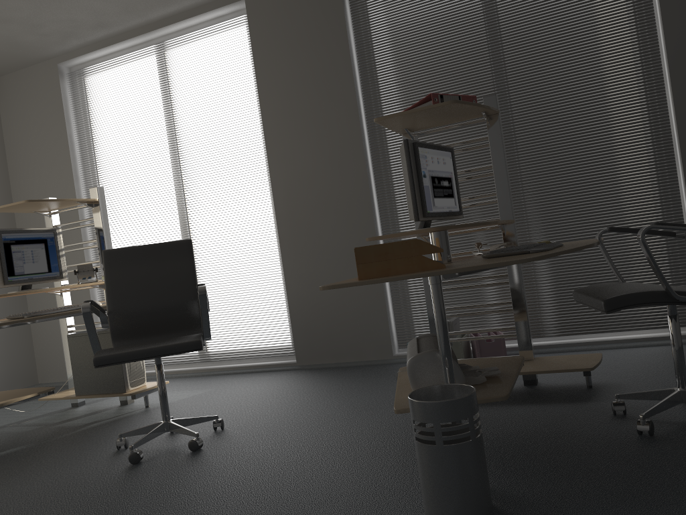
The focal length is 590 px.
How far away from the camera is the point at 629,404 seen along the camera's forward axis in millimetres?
2616

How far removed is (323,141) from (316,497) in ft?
9.62

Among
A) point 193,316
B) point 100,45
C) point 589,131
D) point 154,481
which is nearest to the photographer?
point 154,481

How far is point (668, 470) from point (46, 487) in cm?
248

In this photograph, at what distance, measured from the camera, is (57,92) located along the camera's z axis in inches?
214

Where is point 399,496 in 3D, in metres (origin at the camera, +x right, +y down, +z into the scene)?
(0.19, 0.80, 1.99)

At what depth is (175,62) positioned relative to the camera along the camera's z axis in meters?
5.02

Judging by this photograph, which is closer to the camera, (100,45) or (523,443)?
(523,443)

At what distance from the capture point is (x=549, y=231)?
3.97m

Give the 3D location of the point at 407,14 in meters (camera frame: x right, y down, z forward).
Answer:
(0.46, -1.74, 4.24)

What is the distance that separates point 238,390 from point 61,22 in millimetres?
3240

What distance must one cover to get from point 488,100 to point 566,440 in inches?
70.2

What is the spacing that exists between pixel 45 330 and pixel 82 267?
190 centimetres

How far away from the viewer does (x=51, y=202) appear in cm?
399

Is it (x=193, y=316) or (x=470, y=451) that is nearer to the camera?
(x=470, y=451)

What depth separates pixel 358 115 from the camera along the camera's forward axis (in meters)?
4.36

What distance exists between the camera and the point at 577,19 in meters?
3.84

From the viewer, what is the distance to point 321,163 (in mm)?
4485

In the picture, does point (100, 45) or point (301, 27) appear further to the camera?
point (100, 45)

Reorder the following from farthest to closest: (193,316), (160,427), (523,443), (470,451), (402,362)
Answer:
(402,362)
(193,316)
(160,427)
(523,443)
(470,451)

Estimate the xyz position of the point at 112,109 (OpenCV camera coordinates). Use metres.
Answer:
(-2.11, -1.35, 5.44)

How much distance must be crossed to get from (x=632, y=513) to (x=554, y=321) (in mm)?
2430

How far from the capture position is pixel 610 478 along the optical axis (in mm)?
1899
